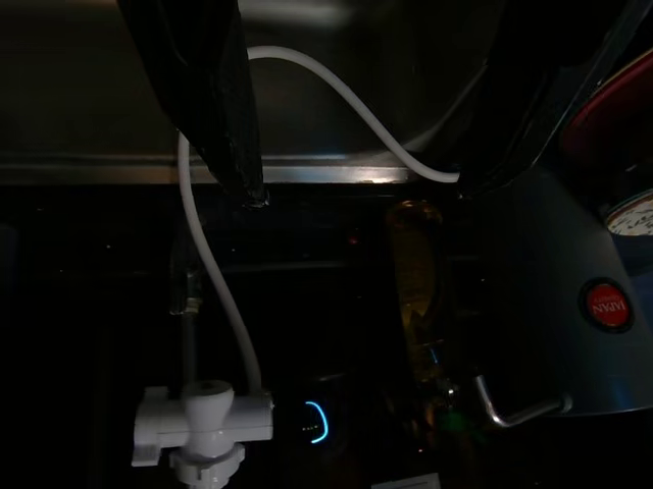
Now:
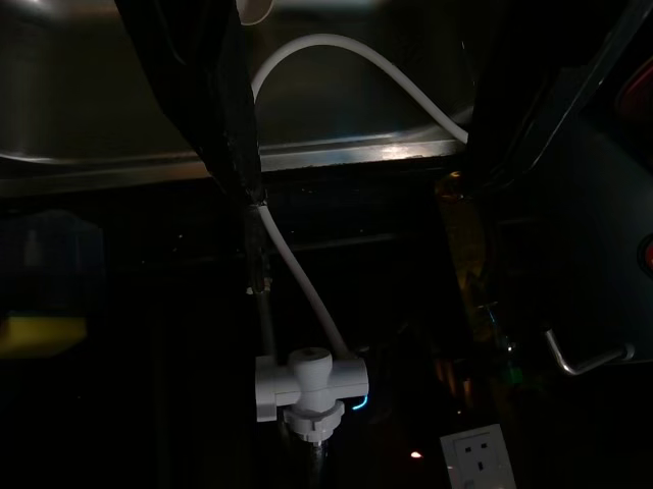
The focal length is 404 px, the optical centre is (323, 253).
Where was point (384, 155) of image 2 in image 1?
[333, 177]
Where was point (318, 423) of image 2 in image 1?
[206, 471]
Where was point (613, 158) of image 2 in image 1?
[560, 198]
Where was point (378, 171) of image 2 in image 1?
[326, 194]
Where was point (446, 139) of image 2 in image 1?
[398, 166]
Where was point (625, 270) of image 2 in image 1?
[567, 316]
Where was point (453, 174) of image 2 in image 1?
[405, 203]
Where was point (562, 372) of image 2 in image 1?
[493, 423]
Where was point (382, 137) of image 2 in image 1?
[332, 158]
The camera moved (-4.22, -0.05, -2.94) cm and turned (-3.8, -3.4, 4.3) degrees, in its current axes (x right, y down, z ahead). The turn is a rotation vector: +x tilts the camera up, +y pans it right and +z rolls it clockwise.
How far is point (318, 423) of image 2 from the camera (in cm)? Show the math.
In image 1: (206, 471)
Lens distortion: small
Corrected for the turn = (206, 471) rotated by (3.8, 3.4, -4.3) degrees = (250, 442)
Disparity in x = 250 − 318 = -68 px
Pixels from centre = 250 − 323 = -73 px
Depth = (focal length × move right − pixels from centre × move ahead) / disparity = (404 × (-4.22) − (-73) × (-2.94)) / (-68) = (-1704.88 − 214.62) / (-68) = -1919.5 / (-68) = 28.2 cm
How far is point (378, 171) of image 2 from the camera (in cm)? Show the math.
In image 1: (326, 194)
Lens distortion: small
Corrected for the turn = (326, 194) rotated by (3.8, 3.4, -4.3) degrees = (345, 165)
Disparity in x = 345 − 378 = -33 px
Pixels from centre = 345 − 323 = 22 px
Depth = (focal length × move right − pixels from centre × move ahead) / disparity = (404 × (-4.22) − 22 × (-2.94)) / (-33) = (-1704.88 − (-64.68)) / (-33) = -1640.2 / (-33) = 49.7 cm
